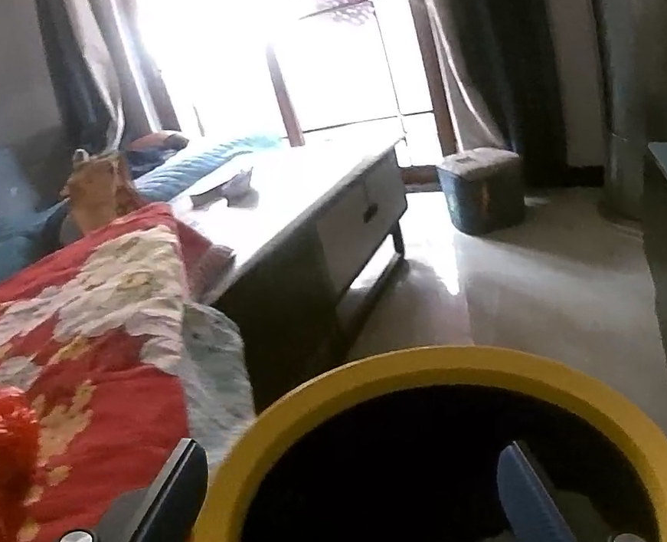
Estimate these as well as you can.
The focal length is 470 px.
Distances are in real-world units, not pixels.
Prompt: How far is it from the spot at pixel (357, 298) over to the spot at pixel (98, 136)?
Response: about 6.5 feet

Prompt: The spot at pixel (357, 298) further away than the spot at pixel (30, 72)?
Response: nope

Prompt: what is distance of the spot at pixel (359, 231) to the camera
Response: about 4.1 feet

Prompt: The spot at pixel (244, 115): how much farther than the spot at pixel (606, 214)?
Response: about 3.4 feet

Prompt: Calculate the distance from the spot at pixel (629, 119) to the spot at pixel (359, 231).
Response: about 3.2 feet

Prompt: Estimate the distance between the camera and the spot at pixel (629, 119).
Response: about 4.2 feet

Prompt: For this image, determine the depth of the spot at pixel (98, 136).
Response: about 7.8 feet

